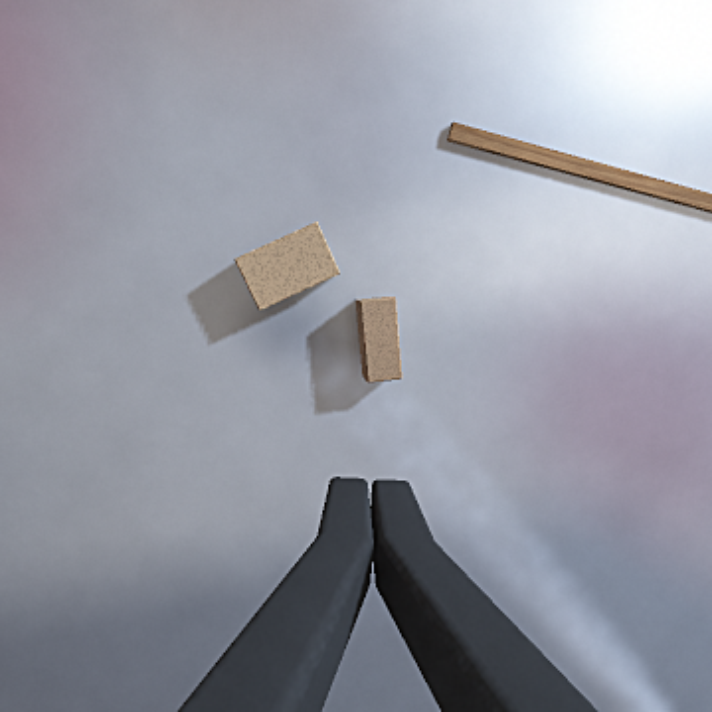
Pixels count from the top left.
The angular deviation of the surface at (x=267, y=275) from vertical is 90 deg.
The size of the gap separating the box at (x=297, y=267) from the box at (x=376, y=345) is 2.0 centimetres.
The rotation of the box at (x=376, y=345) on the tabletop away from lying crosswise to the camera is 85 deg.
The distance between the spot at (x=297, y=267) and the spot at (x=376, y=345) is 6.7 centimetres.
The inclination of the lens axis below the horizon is 79 deg.
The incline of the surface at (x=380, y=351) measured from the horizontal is 0 deg.
